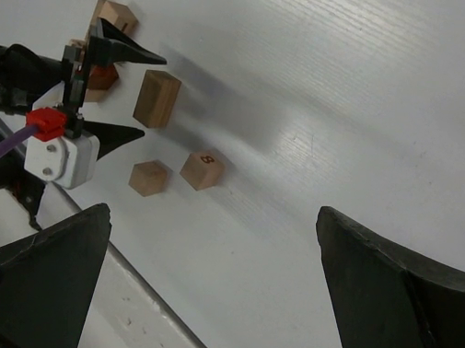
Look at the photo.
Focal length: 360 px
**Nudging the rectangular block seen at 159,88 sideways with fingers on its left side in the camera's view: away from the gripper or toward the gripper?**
toward the gripper

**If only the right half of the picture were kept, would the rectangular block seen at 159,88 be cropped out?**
yes

